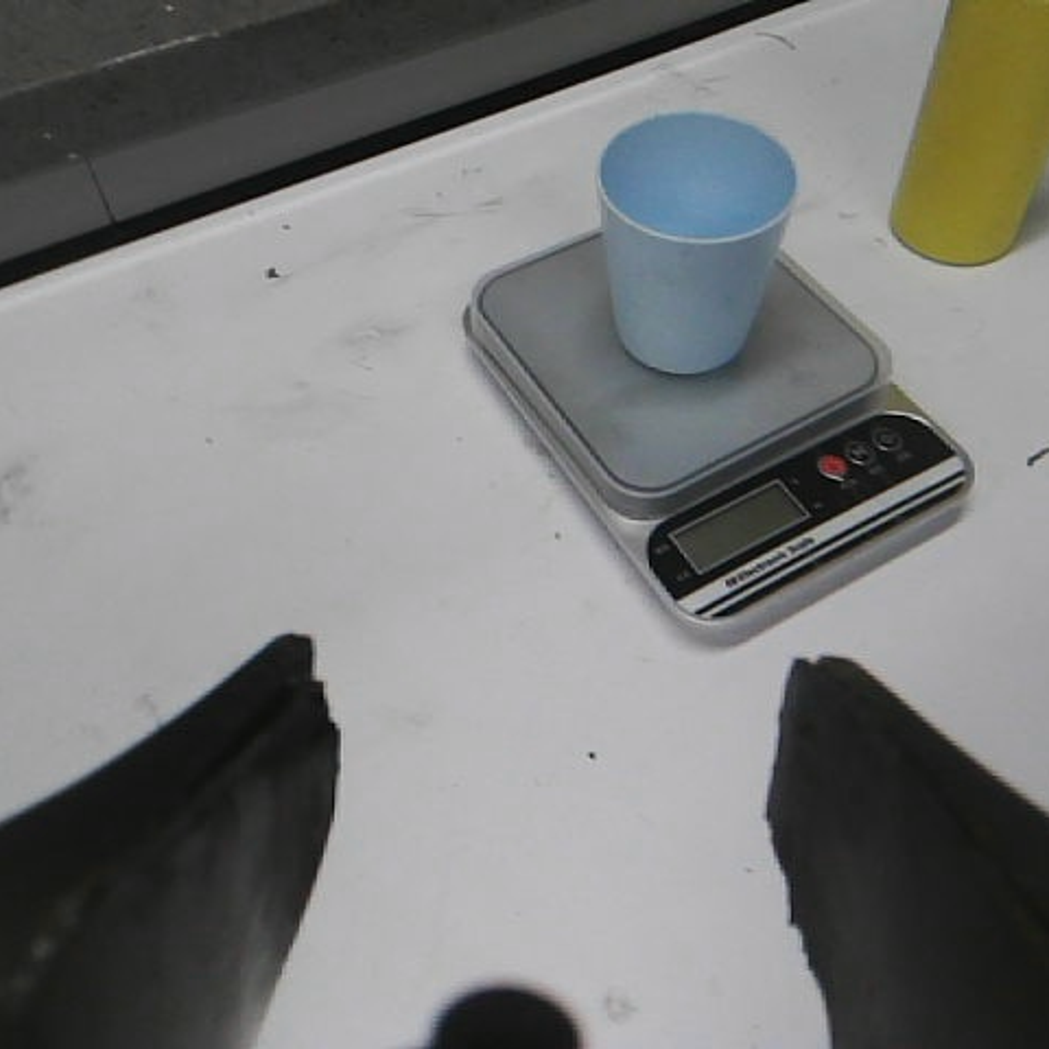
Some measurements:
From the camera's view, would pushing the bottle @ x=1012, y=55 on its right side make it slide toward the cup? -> Yes
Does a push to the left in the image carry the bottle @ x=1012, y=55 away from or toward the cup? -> Toward
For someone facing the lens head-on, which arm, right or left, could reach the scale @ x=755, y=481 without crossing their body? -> Left
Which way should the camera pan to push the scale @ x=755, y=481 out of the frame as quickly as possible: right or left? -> Left
